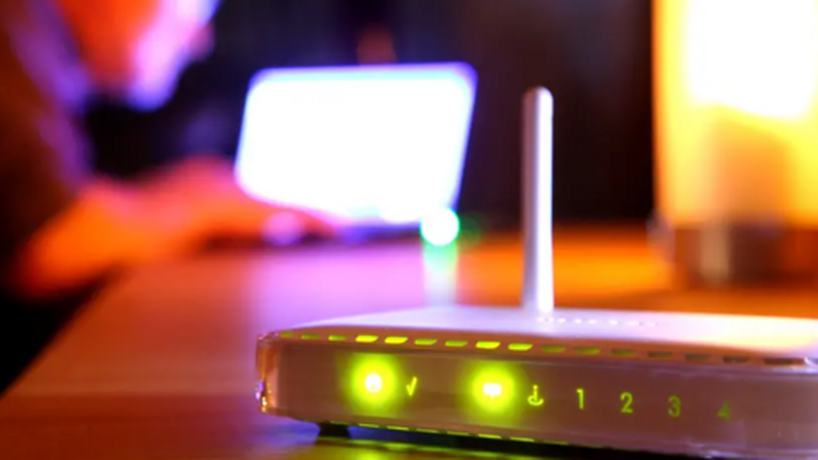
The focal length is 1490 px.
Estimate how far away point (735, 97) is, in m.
0.933
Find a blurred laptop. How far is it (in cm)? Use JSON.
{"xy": [360, 142], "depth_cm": 174.0}
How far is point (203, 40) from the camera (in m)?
2.061
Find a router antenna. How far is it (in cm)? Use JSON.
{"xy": [539, 200], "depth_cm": 60.7}
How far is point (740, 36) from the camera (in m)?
0.927
